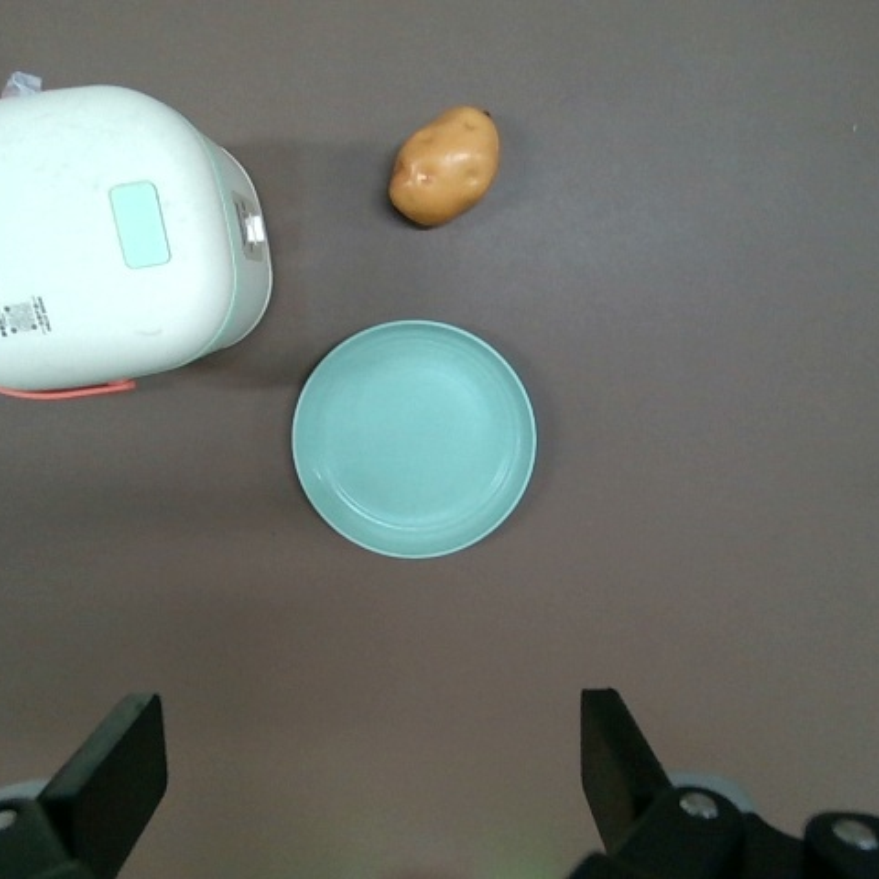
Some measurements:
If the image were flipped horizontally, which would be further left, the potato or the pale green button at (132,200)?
The potato.
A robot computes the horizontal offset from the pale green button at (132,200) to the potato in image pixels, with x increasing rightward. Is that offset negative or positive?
Positive.
